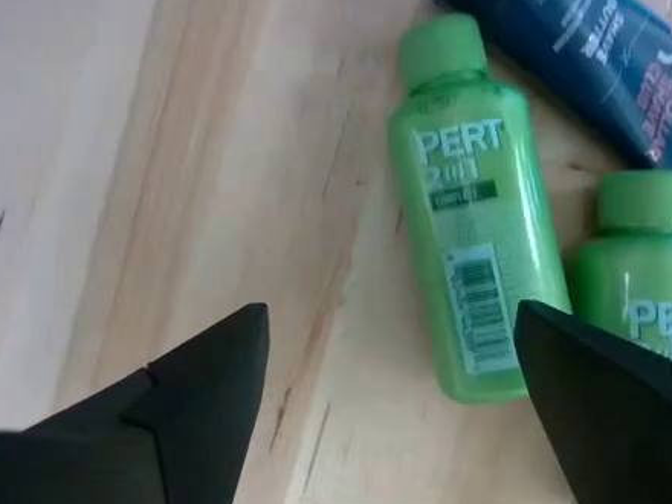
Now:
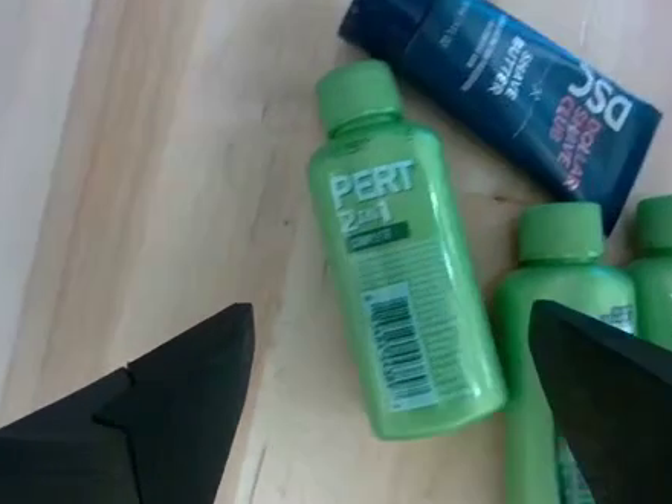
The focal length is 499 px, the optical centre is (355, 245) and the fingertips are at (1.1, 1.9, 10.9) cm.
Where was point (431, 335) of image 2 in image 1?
[513, 298]
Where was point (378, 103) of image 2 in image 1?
[465, 59]
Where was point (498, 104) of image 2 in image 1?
[588, 67]
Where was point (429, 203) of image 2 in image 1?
[514, 165]
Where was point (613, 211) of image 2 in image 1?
out of view
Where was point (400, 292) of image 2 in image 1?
[485, 253]
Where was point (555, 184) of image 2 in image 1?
[636, 153]
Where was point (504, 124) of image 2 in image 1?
[593, 88]
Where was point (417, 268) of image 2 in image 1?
[502, 229]
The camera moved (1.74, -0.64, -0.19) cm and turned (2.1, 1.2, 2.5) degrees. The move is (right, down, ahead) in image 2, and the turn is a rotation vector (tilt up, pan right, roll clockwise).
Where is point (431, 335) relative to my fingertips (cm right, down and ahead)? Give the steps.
In image 1: (513, 298)
Lens distortion: small
Corrected for the turn = (513, 298) rotated by (-2.1, -1.2, -2.5) degrees = (505, 309)
Disparity in x = 505 − 431 = 74 px
Pixels from centre = 505 − 355 = 150 px
Depth = (focal length × move right − pixels from centre × move ahead) ÷ disparity = (499 × 1.74 − 150 × (-0.19)) ÷ 74 = (868.26 − (-28.5)) ÷ 74 = 896.76 ÷ 74 = 12.1 cm
Right of the camera = (x − centre x) × depth ÷ focal length = (431 − 355) × 12.1 ÷ 499 = 1.8 cm
Down from the camera = (y − centre y) × depth ÷ focal length = (335 − 245) × 12.1 ÷ 499 = 2.2 cm
From the fingertips = (right, down, depth) − fingertips = (1.8, 2.2, 12.1) − (1.1, 1.9, 10.9) = (0.7, 0.3, 1.2) cm
Would closing now pinch that exact spot? maybe
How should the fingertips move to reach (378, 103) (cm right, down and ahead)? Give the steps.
In image 1: (465, 59)
Lens distortion: small
Corrected for the turn = (465, 59) rotated by (-2.1, -1.2, -2.5) degrees = (445, 76)
Disparity in x = 445 − 378 = 67 px
Pixels from centre = 445 − 355 = 90 px
Depth = (focal length × move right − pixels from centre × move ahead) ÷ disparity = (499 × 1.74 − 90 × (-0.19)) ÷ 67 = (868.26 − (-17.1)) ÷ 67 = 885.36 ÷ 67 = 13.2 cm
Right of the camera = (x − centre x) × depth ÷ focal length = (378 − 355) × 13.2 ÷ 499 = 0.6 cm
Down from the camera = (y − centre y) × depth ÷ focal length = (103 − 245) × 13.2 ÷ 499 = -3.8 cm
From the fingertips = (right, down, depth) − fingertips = (0.6, -3.8, 13.2) − (1.1, 1.9, 10.9) = (-0.5, -5.7, 2.3) cm
Would closing now pinch that exact spot? no
